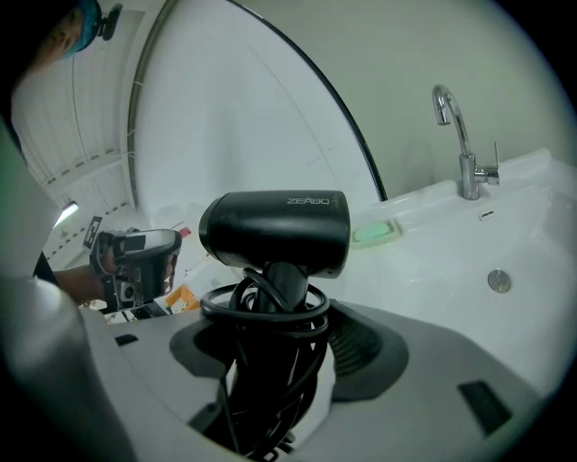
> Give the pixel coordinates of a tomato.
can't see any tomato
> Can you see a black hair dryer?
yes
